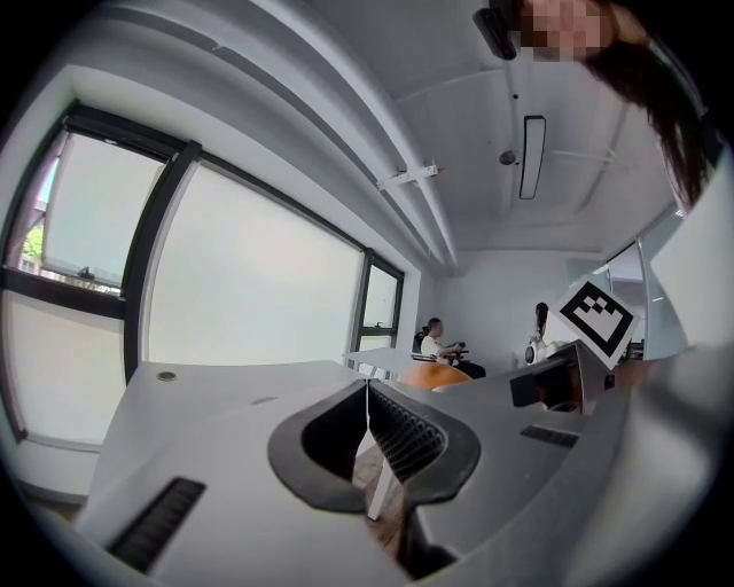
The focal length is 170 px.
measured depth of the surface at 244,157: 66 cm.
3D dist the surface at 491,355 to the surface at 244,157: 362 cm.
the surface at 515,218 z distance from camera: 246 cm.
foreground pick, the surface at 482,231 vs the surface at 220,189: The surface at 220,189.
